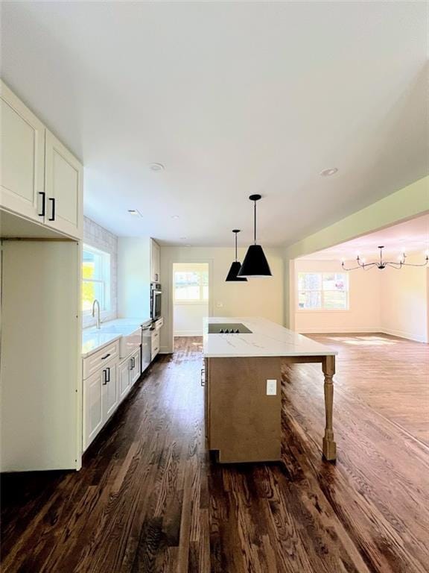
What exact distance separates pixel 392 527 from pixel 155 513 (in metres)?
1.45

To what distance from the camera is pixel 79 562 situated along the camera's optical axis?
1.36 meters

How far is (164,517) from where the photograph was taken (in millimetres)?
1629

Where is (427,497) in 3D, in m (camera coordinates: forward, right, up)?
(1.83, 1.48, -1.47)

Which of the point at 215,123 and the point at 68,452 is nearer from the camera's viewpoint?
the point at 215,123

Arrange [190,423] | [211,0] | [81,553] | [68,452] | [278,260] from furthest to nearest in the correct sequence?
[278,260], [190,423], [68,452], [81,553], [211,0]

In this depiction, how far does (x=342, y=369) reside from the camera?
4715 millimetres

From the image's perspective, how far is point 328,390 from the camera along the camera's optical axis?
2270 mm

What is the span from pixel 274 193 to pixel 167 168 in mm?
1163

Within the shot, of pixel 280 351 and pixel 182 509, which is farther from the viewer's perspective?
pixel 280 351

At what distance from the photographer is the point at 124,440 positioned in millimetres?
2492

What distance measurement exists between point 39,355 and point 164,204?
202cm

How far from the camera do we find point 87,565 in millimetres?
1343

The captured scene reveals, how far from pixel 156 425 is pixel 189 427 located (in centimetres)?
36

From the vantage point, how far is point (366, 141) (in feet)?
5.82

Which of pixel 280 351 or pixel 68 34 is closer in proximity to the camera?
pixel 68 34

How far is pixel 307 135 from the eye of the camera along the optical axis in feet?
5.62

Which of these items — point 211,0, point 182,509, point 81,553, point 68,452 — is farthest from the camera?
point 68,452

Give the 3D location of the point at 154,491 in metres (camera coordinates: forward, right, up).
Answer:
(1.85, -0.42, -1.44)

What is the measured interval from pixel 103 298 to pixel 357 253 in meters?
6.24

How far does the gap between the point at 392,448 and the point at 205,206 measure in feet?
10.2

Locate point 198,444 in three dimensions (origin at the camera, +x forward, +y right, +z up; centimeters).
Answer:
(243, -15, -146)

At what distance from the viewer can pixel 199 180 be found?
244 centimetres
